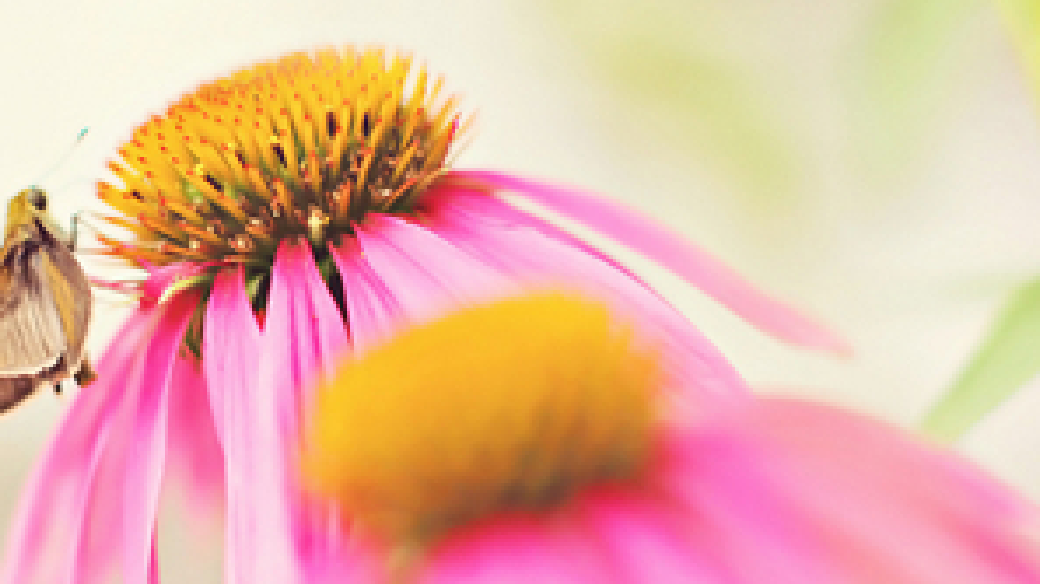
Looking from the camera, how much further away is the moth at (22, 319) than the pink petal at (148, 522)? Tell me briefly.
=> About 3.2 cm further away.
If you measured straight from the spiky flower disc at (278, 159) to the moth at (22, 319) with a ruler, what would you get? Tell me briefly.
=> roughly 2.9 cm
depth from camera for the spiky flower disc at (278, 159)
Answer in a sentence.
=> It's roughly 15.9 cm from the lens.
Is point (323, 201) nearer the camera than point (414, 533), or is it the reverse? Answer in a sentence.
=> Pretty sure it's point (414, 533).
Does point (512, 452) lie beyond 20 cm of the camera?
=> Nope.
